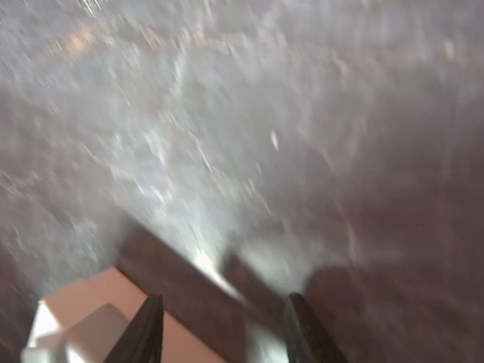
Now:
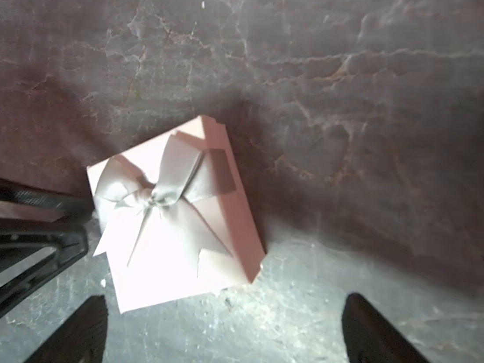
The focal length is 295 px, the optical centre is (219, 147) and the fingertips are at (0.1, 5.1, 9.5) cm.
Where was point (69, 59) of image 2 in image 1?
[61, 162]
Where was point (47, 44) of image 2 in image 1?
[33, 131]
